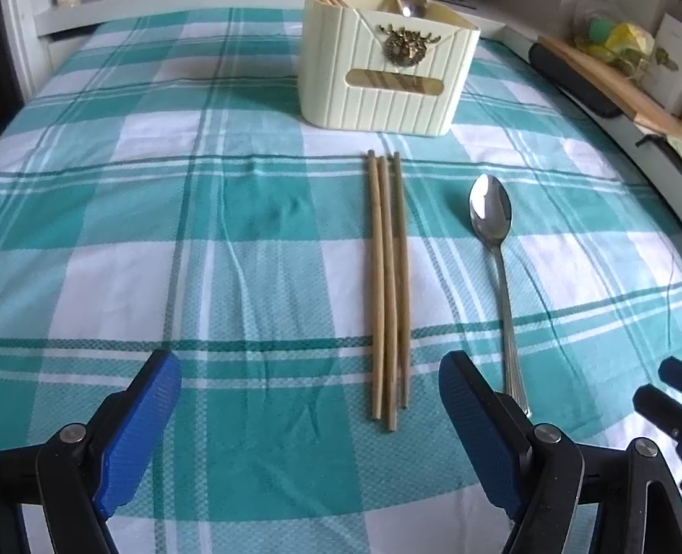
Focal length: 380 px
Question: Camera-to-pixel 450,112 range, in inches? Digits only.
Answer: 14

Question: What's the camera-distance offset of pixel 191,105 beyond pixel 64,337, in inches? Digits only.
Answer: 7

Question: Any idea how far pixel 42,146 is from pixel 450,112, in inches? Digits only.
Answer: 17

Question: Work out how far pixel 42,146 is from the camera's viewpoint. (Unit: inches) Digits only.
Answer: 11

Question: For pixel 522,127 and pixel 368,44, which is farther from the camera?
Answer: pixel 522,127

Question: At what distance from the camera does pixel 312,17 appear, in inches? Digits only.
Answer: 11

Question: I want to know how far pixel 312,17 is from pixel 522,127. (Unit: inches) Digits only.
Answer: 12

